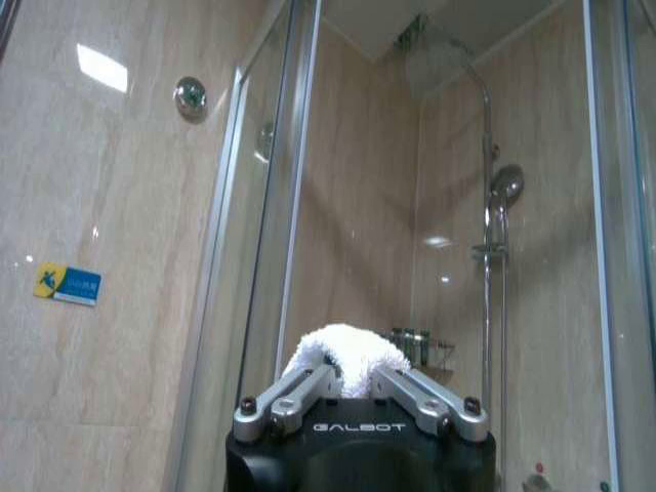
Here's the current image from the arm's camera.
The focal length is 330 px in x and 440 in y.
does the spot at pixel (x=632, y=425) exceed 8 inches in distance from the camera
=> Yes.
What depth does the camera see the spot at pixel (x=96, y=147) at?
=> 83.4 centimetres.
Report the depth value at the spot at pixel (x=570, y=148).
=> 98.5 centimetres.
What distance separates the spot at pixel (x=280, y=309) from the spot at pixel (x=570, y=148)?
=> 93.7 centimetres.
